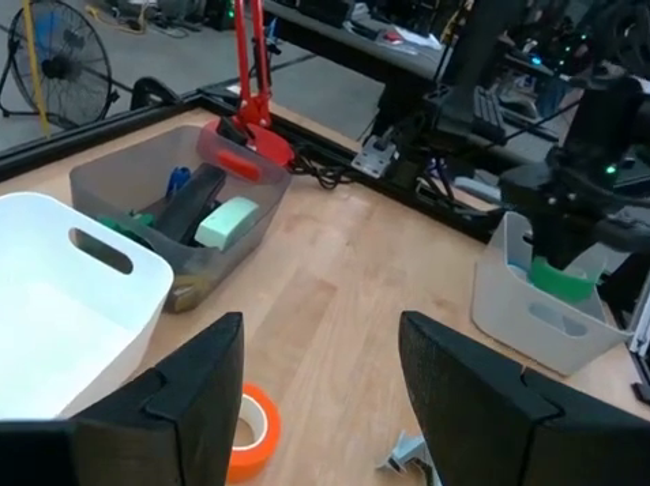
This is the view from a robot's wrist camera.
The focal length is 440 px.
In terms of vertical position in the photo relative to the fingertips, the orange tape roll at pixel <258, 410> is further down.
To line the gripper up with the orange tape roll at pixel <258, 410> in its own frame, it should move 2.5 cm left and 15.5 cm down.
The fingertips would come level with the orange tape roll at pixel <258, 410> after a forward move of 15.4 cm.
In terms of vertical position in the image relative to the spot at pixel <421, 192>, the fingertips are further down.
